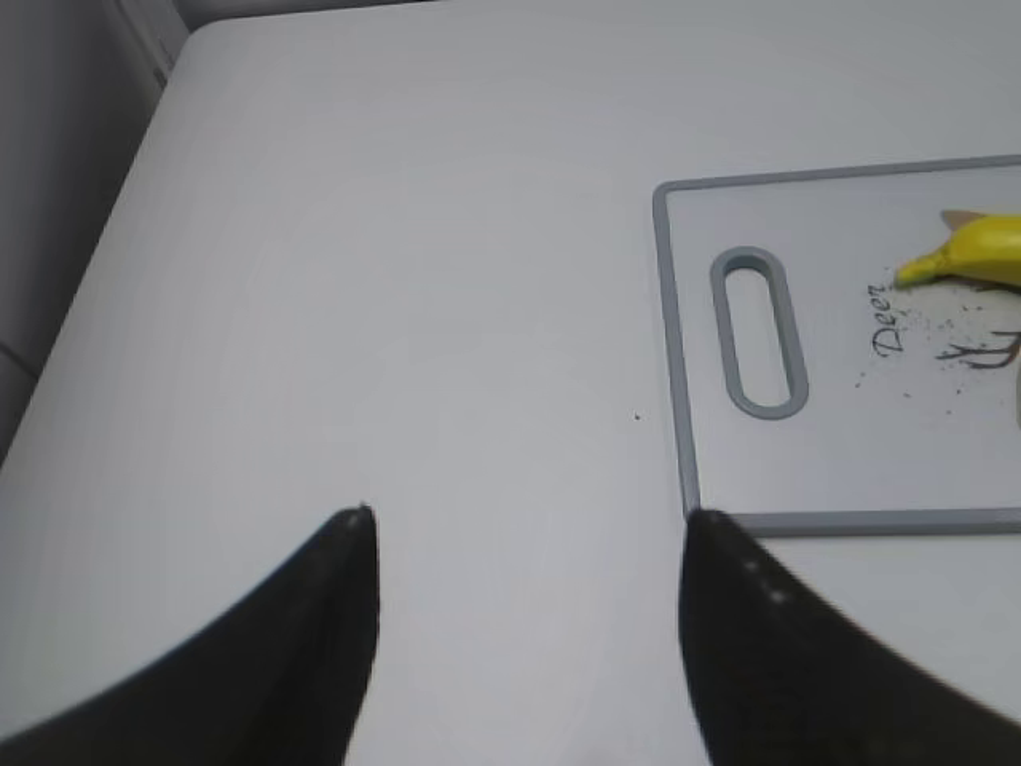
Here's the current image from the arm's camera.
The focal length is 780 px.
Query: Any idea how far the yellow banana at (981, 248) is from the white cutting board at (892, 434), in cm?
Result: ~11.0 cm
